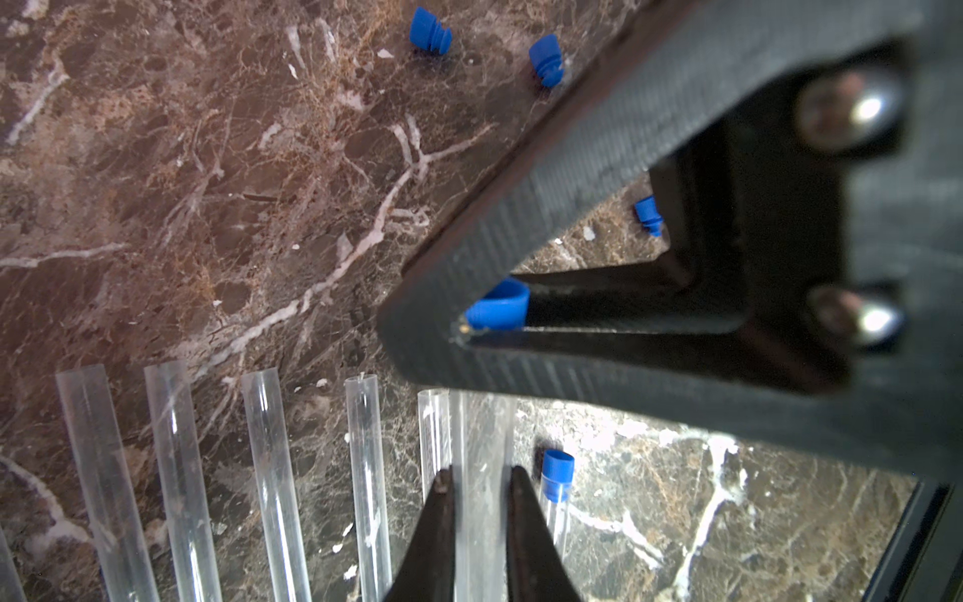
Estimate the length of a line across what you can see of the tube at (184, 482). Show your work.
Real size ≈ 1.9 cm
Endpoints: (161, 486), (203, 480)
Apparent size = √((203 − 161)² + (486 − 480)²) = 42 px
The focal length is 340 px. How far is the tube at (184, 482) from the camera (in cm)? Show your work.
Distance = focal length × real size ÷ apparent size = 340 × 1.9 ÷ 42 = 15.4 cm
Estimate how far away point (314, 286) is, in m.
0.173
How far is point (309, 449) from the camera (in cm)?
16.8
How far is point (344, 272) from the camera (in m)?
0.175
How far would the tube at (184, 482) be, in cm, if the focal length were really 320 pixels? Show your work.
Distance = focal length × real size ÷ apparent size = 320 × 1.9 ÷ 42 = 14.5 cm
